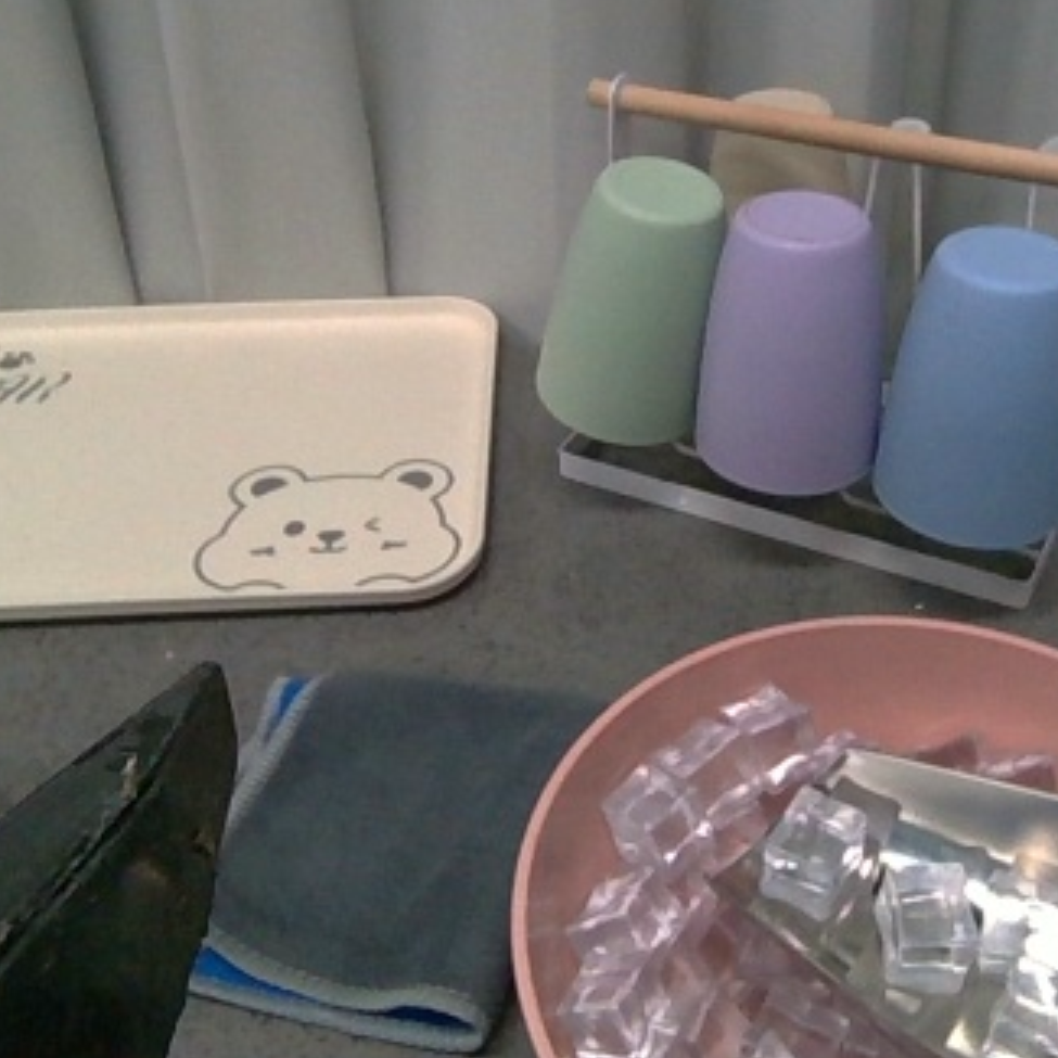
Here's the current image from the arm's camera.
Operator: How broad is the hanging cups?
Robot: Probably around 6.8 centimetres.
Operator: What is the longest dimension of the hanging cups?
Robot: Somewhere around 12.3 centimetres.
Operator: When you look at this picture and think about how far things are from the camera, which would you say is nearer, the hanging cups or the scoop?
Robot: The scoop is nearer the lens.
